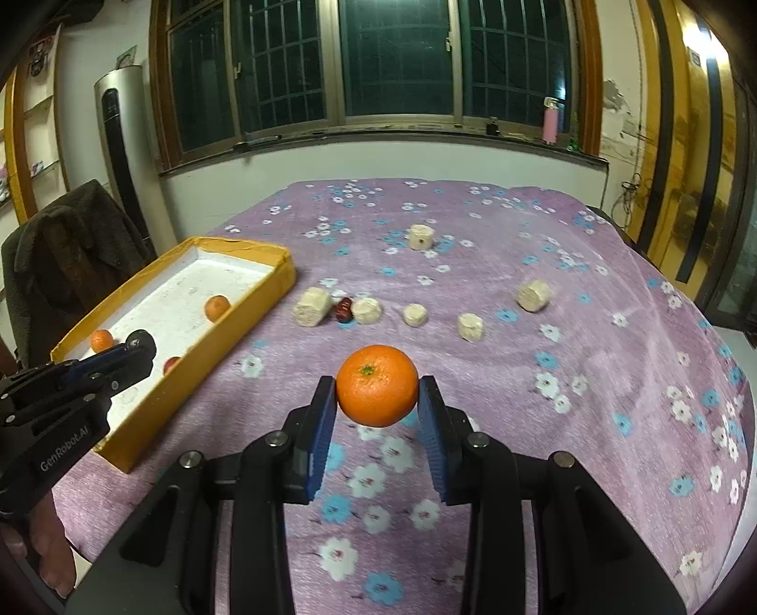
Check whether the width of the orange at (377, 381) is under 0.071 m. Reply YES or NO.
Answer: YES
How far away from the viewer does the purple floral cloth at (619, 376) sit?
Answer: Approximately 18.8 cm.
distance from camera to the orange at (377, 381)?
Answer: I'd say 10.3 cm.
